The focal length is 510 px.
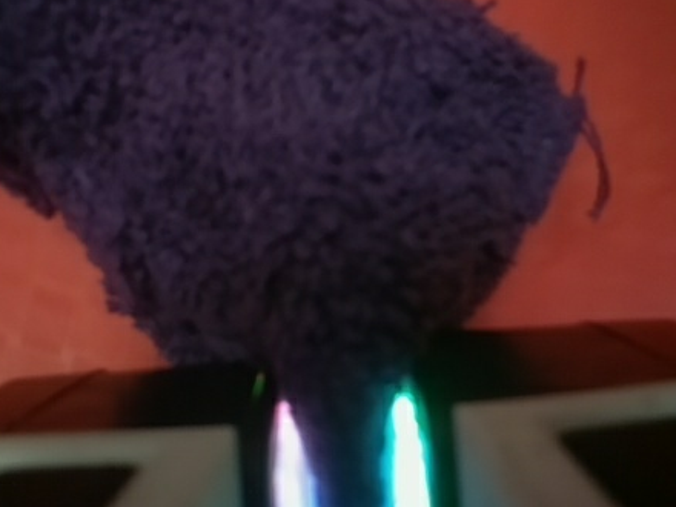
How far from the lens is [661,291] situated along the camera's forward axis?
80mm

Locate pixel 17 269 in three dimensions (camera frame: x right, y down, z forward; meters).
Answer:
(-0.047, 0.003, 0.073)

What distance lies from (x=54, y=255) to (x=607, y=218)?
0.085 meters

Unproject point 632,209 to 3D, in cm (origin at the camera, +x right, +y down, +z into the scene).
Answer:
(4.8, -0.7, 8.0)

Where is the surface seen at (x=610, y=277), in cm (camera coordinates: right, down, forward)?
(4.4, 0.4, 8.0)

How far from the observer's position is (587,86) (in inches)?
3.10

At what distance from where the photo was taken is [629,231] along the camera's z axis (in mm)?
80

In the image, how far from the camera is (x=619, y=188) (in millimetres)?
80

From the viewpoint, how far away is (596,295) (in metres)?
0.080

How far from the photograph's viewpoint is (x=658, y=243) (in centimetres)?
8.0

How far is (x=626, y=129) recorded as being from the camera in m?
0.079

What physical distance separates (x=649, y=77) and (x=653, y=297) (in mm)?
36

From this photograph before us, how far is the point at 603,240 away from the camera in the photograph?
7.9 cm

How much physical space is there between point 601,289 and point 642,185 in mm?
19

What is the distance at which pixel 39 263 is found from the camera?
73 millimetres
